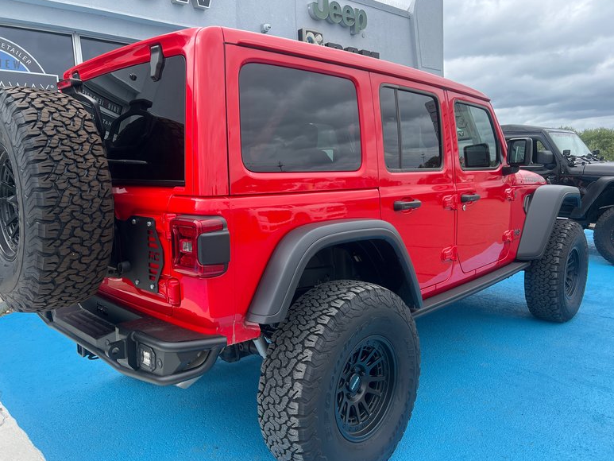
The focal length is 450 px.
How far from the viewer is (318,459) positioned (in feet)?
6.17

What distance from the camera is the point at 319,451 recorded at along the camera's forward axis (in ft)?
6.17

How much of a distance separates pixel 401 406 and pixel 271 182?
51.4 inches

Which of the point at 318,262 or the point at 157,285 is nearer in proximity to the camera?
the point at 157,285

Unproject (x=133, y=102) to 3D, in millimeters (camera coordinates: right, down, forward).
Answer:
(-842, -617, 2179)

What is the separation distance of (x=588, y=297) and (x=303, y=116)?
448cm

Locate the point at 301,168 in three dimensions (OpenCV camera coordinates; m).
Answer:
(-0.03, -0.29, 2.10)

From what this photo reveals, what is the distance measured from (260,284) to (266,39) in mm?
1057

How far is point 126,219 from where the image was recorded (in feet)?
6.69

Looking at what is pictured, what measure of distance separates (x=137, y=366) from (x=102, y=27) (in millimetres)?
6516

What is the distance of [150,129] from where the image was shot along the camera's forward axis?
2.06m

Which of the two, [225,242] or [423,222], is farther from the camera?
[423,222]

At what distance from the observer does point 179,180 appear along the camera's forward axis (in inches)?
74.1

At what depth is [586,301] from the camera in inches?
193

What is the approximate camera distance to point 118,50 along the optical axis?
220cm

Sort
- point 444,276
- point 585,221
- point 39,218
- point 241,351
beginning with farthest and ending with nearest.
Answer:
point 585,221 → point 444,276 → point 241,351 → point 39,218

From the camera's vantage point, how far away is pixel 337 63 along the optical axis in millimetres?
2275

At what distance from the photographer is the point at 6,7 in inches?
233

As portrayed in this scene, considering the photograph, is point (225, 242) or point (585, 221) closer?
point (225, 242)

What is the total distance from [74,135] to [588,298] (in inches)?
208

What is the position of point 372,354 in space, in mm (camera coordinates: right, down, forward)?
(327, 613, 2233)

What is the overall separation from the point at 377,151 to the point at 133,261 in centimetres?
138

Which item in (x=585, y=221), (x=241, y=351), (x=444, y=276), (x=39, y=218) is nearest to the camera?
(x=39, y=218)
